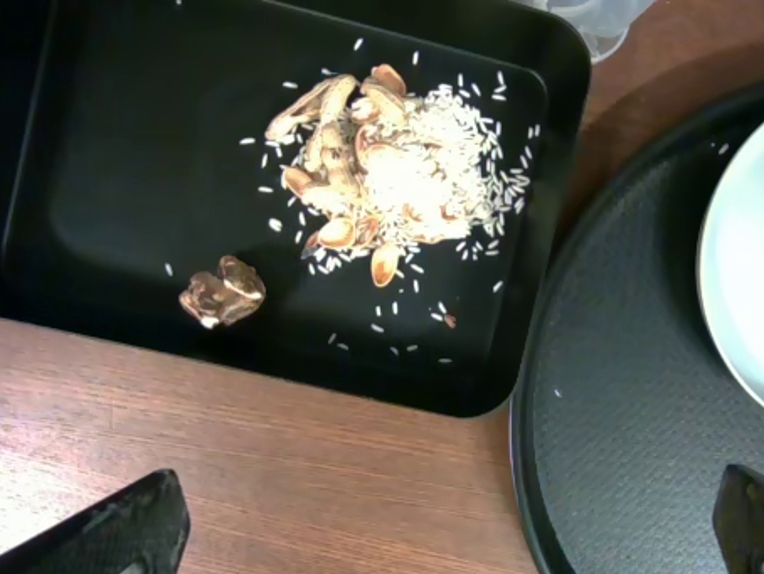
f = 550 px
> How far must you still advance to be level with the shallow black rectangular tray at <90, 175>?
Still 19.7 cm.
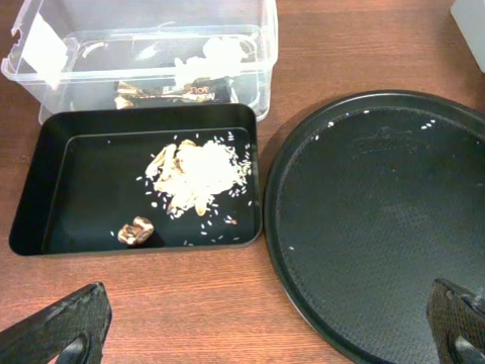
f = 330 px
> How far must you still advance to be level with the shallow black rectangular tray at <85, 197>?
Still 28.3 cm.
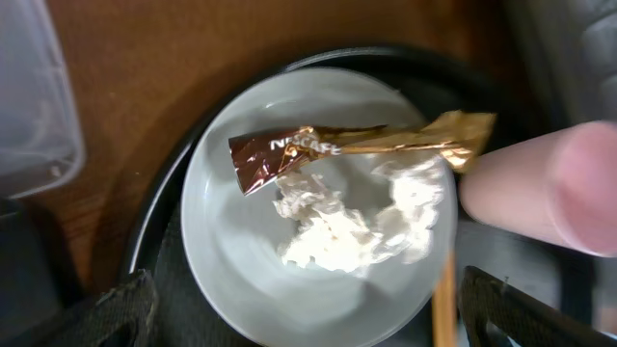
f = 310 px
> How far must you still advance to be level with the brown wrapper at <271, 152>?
Still 10.5 cm.
